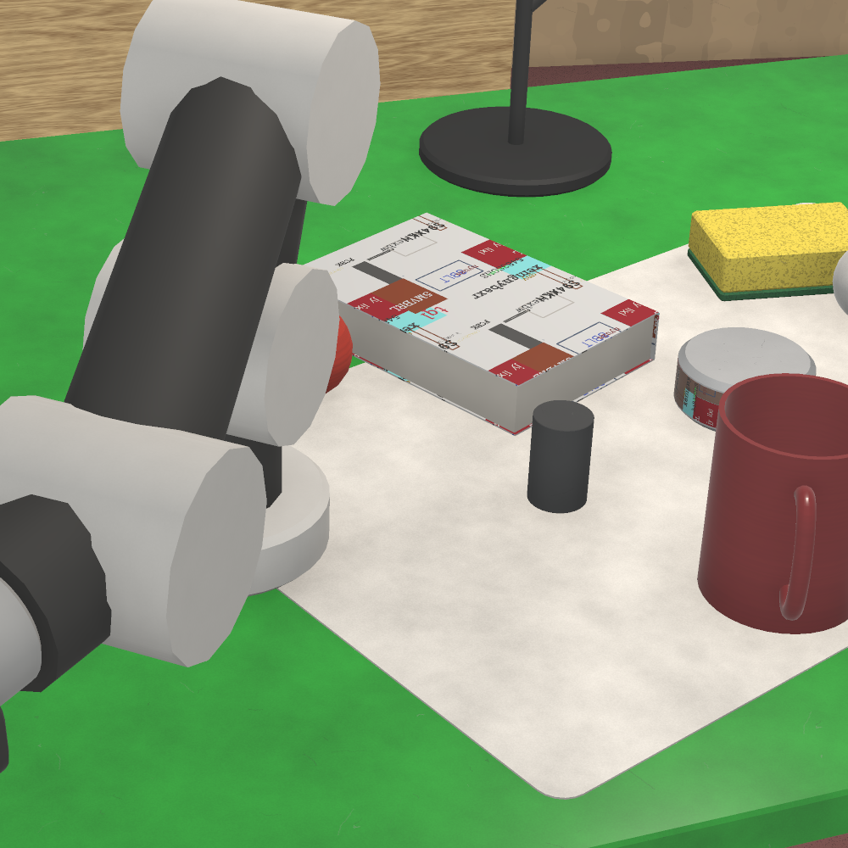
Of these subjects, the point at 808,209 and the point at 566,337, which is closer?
the point at 566,337

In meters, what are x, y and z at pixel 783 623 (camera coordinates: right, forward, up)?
(0.189, 1.107, -0.105)

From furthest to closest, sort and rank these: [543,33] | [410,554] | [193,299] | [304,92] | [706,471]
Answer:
[543,33] > [706,471] > [410,554] > [304,92] > [193,299]

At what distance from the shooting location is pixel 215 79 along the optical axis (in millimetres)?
1038

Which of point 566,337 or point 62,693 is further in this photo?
point 566,337

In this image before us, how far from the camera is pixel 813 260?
1.44 m

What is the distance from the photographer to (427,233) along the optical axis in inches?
56.33

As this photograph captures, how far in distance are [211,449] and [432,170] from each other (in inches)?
30.37

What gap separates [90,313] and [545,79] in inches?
113.67

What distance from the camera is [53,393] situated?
130.0 centimetres

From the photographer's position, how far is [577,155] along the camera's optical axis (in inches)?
63.43

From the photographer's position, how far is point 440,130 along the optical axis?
5.393 ft

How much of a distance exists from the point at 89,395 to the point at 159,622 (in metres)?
0.12

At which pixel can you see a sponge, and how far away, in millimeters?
[769,249], 1430 millimeters

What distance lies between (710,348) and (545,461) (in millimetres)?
175

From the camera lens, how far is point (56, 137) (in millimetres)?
1638

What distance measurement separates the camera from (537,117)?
1.67m

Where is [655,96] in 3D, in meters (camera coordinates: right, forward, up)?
(0.193, 1.759, 0.274)

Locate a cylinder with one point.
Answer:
[560,456]
